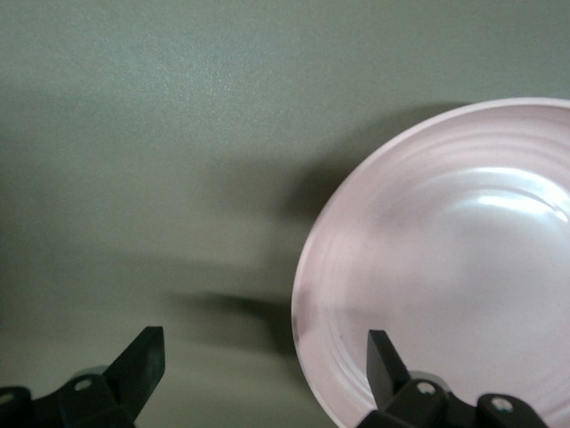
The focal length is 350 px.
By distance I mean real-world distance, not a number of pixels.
The distance of pixel (267, 260) from pixel (416, 74) is about 12cm.
Comparing pixel (416, 74) with pixel (1, 259), the nearer to the camera is pixel (416, 74).
Comparing how far pixel (267, 260) and pixel (357, 53) are from the camera, the farther is pixel (267, 260).
